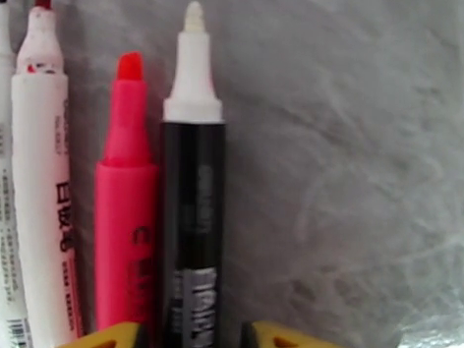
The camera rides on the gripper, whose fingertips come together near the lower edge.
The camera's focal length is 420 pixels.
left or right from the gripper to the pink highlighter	left
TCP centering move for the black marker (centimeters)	left 0.3, up 2.9
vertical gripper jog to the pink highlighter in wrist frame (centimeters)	up 2.6
